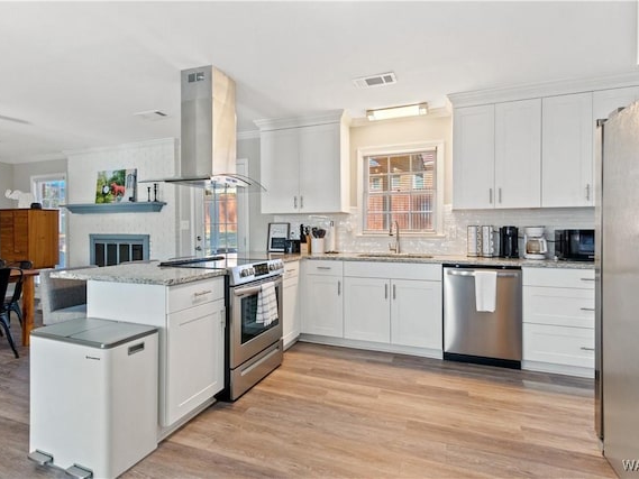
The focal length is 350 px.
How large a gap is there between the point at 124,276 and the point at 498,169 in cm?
329

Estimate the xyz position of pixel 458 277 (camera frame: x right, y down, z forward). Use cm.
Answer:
(127, 35, 317)

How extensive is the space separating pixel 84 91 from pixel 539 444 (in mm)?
4531

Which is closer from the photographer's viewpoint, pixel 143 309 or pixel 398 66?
pixel 143 309

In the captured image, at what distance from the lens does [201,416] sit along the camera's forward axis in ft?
7.52

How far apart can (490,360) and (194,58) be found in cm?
356

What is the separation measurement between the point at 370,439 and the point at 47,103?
4357 mm

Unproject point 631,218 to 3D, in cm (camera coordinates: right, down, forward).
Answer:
(139, -9, 156)

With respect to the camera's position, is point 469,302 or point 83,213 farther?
point 83,213

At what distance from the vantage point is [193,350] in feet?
7.11

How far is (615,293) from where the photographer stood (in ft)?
5.59

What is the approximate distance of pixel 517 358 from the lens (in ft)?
10.0

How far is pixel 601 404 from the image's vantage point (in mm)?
1904

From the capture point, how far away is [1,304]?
3.30 metres

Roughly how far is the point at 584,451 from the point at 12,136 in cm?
693

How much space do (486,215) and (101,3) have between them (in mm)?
3641

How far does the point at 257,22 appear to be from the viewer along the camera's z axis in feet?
7.16

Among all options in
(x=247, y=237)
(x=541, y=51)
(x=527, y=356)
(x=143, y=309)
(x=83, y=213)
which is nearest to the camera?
(x=143, y=309)

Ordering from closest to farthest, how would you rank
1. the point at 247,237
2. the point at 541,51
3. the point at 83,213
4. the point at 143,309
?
the point at 143,309 → the point at 541,51 → the point at 247,237 → the point at 83,213

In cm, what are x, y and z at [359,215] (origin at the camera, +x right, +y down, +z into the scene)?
(49, -29, 424)

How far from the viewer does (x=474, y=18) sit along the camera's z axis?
7.06ft

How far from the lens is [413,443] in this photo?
2012 millimetres

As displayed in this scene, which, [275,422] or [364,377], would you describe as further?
[364,377]
